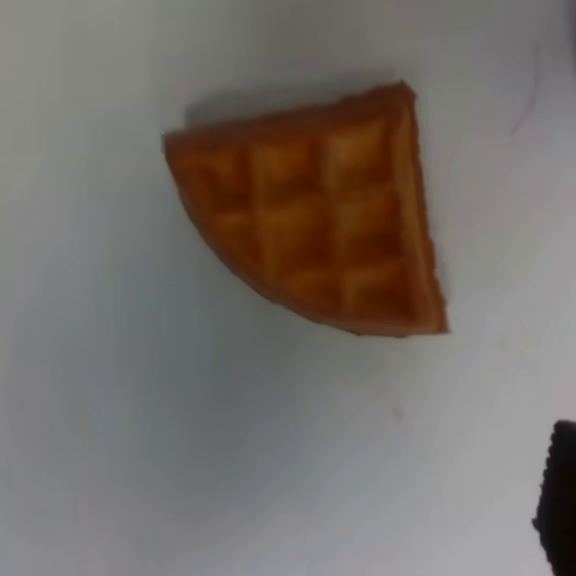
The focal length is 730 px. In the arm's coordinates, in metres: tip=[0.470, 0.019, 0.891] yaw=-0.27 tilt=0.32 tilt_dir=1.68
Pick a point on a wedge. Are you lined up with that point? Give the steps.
Wedge: at (319, 210)
Going straight down, the gripper lands at: (283, 337)
Offset right in the picture ≈ 0.012 m
Offset up in the picture ≈ 0.044 m
Picture right, in the arm's axes = (cos(yaw), sin(yaw)) = (cos(-0.27), sin(-0.27)) = (0.964, -0.267)
Picture up, in the arm's axes = (-sin(yaw), cos(yaw)) = (0.267, 0.964)
Move = offset right × picture right + offset up × picture up = 0.012 × (0.964, -0.267) + 0.044 × (0.267, 0.964) = (0.023, 0.039) m
New position = tip + move = (0.470, 0.019) + (0.023, 0.039) = (0.493, 0.058) m
Distance to move = √(0.023² + 0.039²) = 0.045 m
Lined up (within 0.02 m)? 0.045 ≥ 0.02, so no
